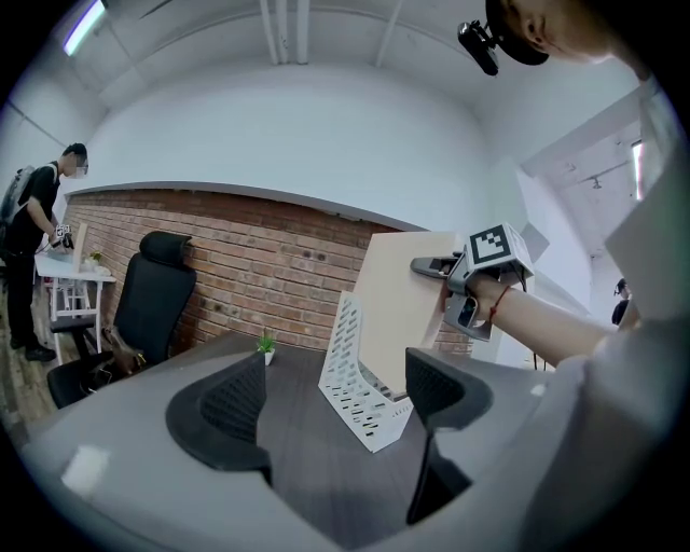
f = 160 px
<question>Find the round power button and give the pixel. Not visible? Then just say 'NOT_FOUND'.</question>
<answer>NOT_FOUND</answer>
<question>Tell me if the surface at 444,182 is nearer to the camera than 140 cm. Write 1 for yes and 0 for no.</question>
<answer>1</answer>
<question>Point to any folder, then give the depth in cm. Not visible? Then just say 'NOT_FOUND'.</question>
<answer>400,314, 31 cm</answer>
<question>Give a pixel on the file holder, and its distance along the optical axis in cm. Not visible? Then just say 'NOT_FOUND'.</question>
<answer>355,377, 34 cm</answer>
<question>How far do you reckon the surface at 414,270 is from the surface at 382,366? Round it.</question>
<answer>20 cm.</answer>
